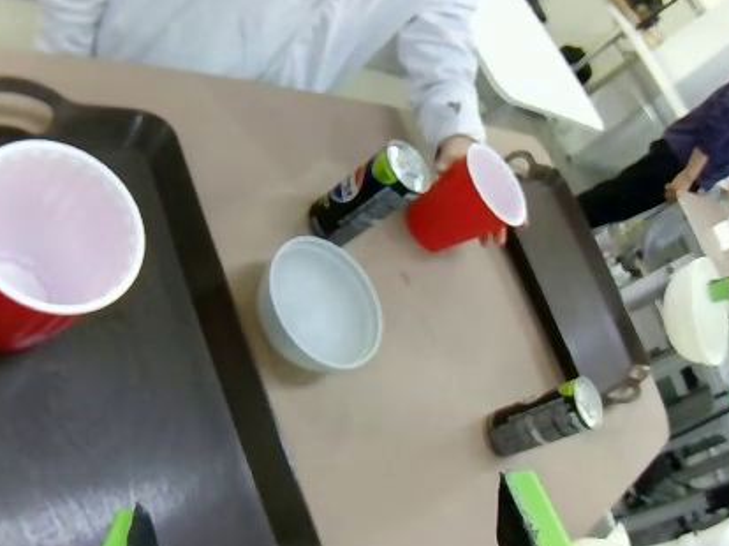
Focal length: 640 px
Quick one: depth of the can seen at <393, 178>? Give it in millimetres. Approximately 527 mm.
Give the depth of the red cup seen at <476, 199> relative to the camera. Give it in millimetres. Approximately 641 mm.
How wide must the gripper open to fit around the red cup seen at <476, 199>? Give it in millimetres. Approximately 128 mm.
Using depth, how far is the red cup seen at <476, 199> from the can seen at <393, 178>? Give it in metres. Approximately 0.155 m.
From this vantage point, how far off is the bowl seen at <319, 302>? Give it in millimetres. Approximately 548 mm.
